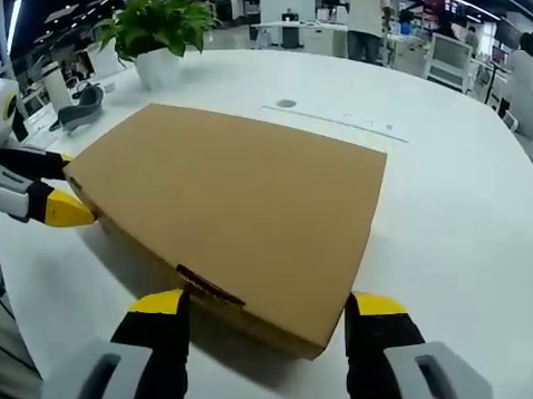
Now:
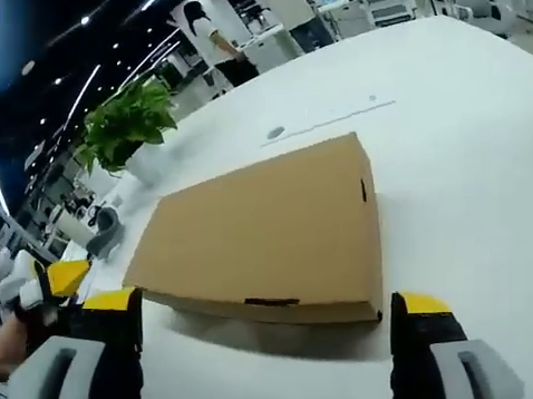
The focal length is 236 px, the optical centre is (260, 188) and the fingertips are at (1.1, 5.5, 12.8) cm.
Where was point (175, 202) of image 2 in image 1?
[162, 114]
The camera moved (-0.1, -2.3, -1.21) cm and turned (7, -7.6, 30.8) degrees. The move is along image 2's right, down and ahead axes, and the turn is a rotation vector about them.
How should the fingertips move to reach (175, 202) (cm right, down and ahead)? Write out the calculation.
Same point in image 1: (162, 114)
Lens distortion: too large to triangulate
Depth ≈ 30.8 cm
Right of the camera ≈ -11.6 cm
Down from the camera ≈ 1.9 cm
From the fingertips = (right, down, depth) − fingertips = (-11.6, 1.9, 30.8) − (1.1, 5.5, 12.8) = (-12.7, -3.6, 18.0) cm
Between the fingers? no
